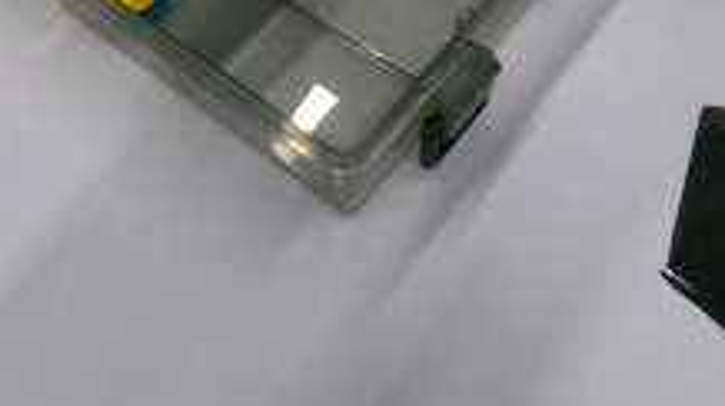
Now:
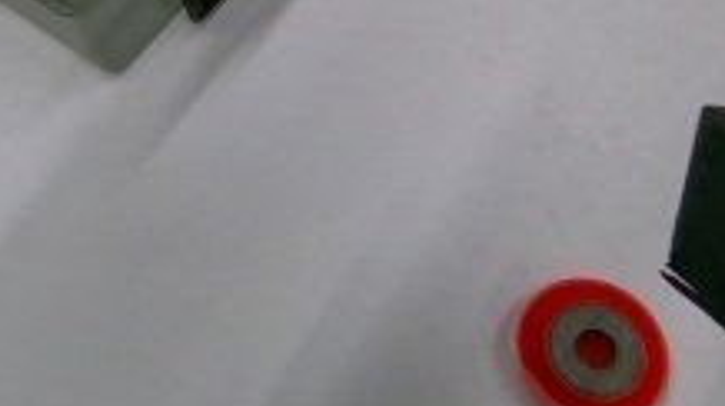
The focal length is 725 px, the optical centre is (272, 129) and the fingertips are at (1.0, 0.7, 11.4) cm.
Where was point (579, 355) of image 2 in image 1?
out of view
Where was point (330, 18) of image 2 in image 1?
[555, 171]
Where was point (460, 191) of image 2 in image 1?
[697, 361]
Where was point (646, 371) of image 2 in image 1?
out of view
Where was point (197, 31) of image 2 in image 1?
[425, 175]
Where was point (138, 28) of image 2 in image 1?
[378, 174]
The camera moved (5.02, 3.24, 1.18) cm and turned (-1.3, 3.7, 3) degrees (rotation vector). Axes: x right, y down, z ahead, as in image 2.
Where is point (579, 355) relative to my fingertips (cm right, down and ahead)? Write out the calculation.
Same point in image 1: out of view, so can't triangulate
Depth ≈ 14.4 cm
Right of the camera = (x - centre x) · depth / focal length = (579 - 272) · 14.4 / 725 = 6.1 cm
Down from the camera = (y - centre y) · depth / focal length = (355 - 129) · 14.4 / 725 = 4.5 cm
From the fingertips = (right, down, depth) - fingertips = (6.1, 4.5, 14.4) - (1.0, 0.7, 11.4) = (5.1, 3.8, 3.0) cm
Would closing now pinch that exact spot? no
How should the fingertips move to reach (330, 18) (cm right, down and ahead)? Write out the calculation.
Same point in image 1: (555, 171)
Lens distortion: small
Corrected for the turn = (555, 171) rotated by (1.3, -3.7, -3) degrees = (503, 140)
Shift in x = 503 - 330 = 173 px
Pixels from centre = 503 - 272 = 231 px
Depth = (focal length · move right - pixels from centre · move ahead) / shift = (725 · 5.02 - 231 · 1.18) / 173 = (3639.5 - 272.58) / 173 = 3366.92 / 173 = 19.5 cm
Right of the camera = (x - centre x) · depth / focal length = (330 - 272) · 19.5 / 725 = 1.6 cm
Down from the camera = (y - centre y) · depth / focal length = (18 - 129) · 19.5 / 725 = -3.0 cm
From the fingertips = (right, down, depth) - fingertips = (1.6, -3.0, 19.5) - (1.0, 0.7, 11.4) = (0.6, -3.7, 8.1) cm
Would closing now pinch that exact spot? no
